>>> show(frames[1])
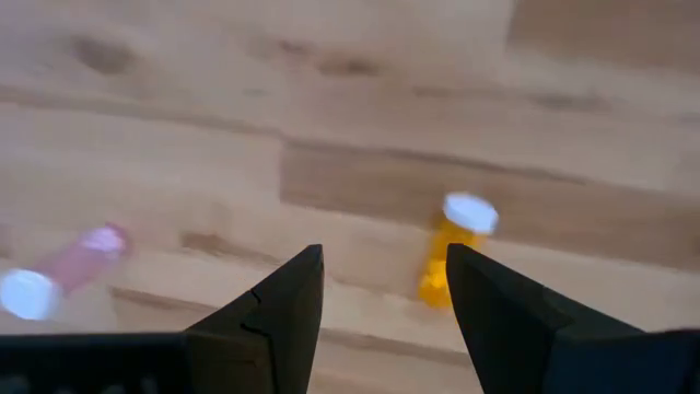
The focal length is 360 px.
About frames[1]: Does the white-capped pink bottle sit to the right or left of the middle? left
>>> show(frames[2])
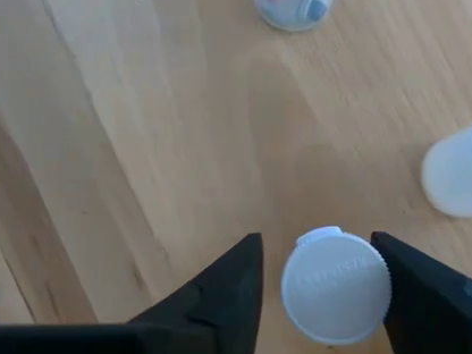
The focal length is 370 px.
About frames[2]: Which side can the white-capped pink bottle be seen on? right
